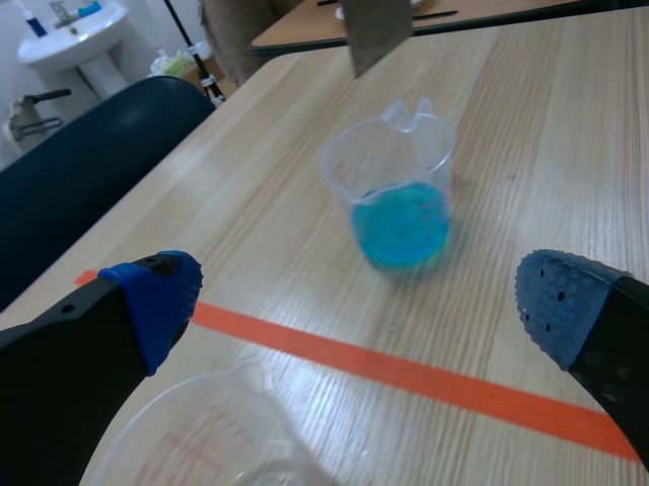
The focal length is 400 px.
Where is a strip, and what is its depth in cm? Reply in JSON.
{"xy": [560, 419], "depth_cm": 20.7}
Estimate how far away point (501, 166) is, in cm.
35.5
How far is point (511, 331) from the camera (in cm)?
24.8
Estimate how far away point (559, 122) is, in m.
0.373
